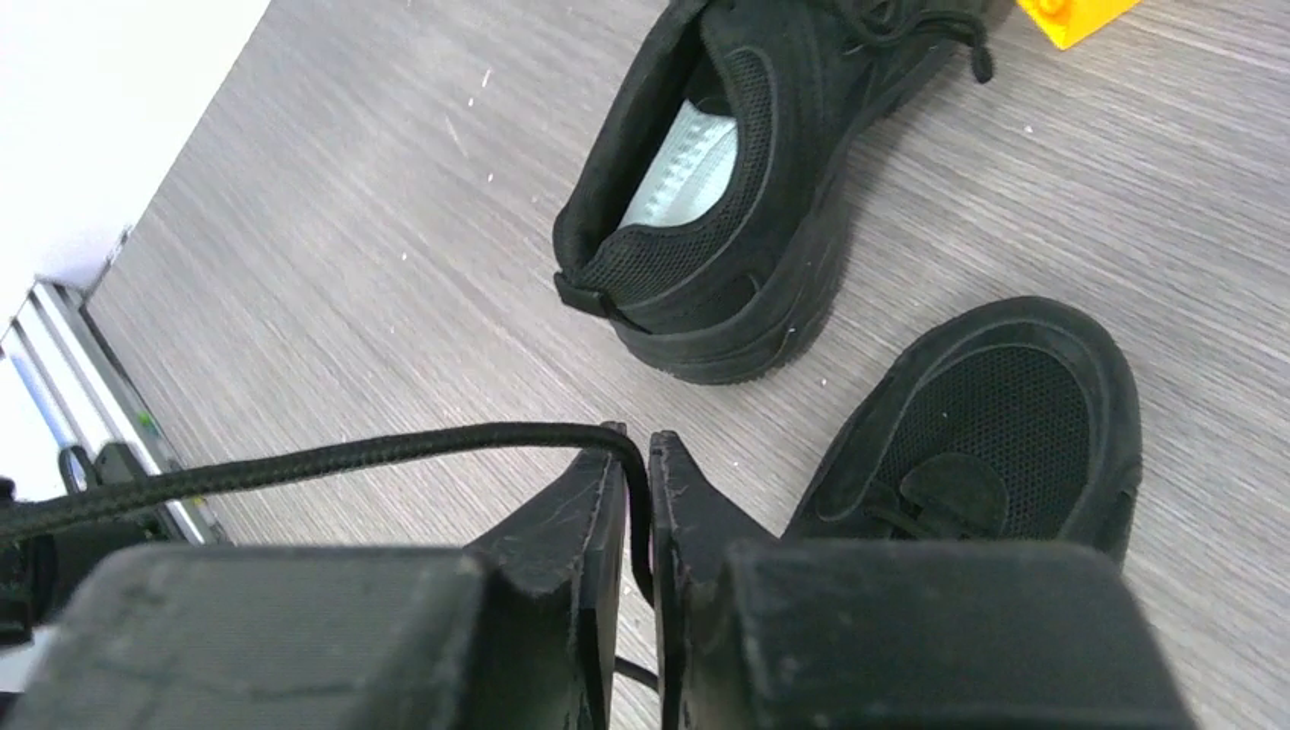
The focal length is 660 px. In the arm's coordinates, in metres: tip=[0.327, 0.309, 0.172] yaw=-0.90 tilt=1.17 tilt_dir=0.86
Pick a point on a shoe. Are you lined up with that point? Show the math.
Shoe: at (700, 236)
Going straight down, the gripper lands at: (782, 485)
Error right in the image ≈ -0.001 m
Error up in the image ≈ 0.072 m
Image right, in the arm's axes = (cos(yaw), sin(yaw)) = (cos(-0.90), sin(-0.90)) = (0.622, -0.783)
Image up, in the arm's axes = (-sin(yaw), cos(yaw)) = (0.783, 0.622)
Move = error right × image right + error up × image up = -0.001 × (0.622, -0.783) + 0.072 × (0.783, 0.622) = (0.056, 0.046) m
Goal = tip + move = (0.327, 0.309) + (0.056, 0.046) = (0.383, 0.355) m
Length of the move = √(0.056² + 0.046²) = 0.072 m
Lined up (within 0.02 m)? 0.072 ≥ 0.02, so no
